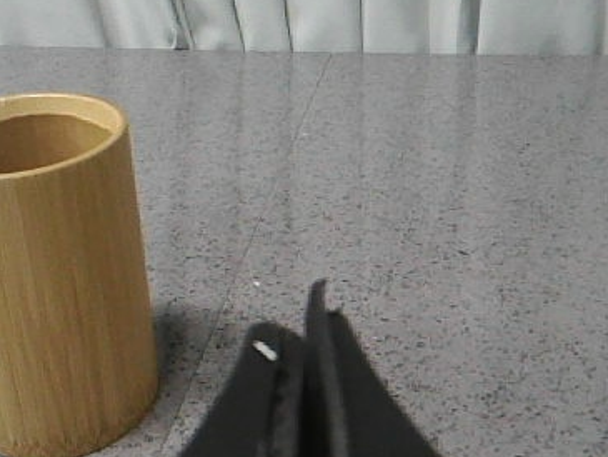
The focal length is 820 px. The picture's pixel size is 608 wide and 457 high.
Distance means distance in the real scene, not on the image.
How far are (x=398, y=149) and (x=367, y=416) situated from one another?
51.7 cm

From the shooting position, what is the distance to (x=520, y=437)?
34.7cm

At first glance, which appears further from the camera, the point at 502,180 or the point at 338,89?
the point at 338,89

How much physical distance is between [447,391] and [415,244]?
0.409 feet

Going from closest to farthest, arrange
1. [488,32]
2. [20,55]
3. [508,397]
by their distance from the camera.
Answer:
[508,397] < [488,32] < [20,55]

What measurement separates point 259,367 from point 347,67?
678mm

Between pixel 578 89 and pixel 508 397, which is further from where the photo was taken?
pixel 578 89

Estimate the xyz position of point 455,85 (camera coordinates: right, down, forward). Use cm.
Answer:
(13.1, -12.3, 70.2)

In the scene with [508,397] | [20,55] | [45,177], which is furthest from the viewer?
[20,55]

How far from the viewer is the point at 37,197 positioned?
28.5cm

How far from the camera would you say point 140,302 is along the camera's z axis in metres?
0.342

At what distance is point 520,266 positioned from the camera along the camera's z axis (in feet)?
1.500

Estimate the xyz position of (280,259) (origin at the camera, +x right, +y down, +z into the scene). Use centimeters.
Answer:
(-1.3, 1.7, 47.0)

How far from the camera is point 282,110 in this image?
2.184ft

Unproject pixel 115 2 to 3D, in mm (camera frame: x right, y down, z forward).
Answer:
(-192, -229, 816)

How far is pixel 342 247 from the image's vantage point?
1.570ft

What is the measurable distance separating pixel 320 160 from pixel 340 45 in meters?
0.248

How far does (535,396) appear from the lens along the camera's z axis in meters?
0.368

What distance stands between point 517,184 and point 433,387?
21.2 cm

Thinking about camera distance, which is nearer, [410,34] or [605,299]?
[605,299]

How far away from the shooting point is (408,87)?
70.2 centimetres

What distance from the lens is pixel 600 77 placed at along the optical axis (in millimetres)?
707

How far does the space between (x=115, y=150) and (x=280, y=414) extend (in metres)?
0.232
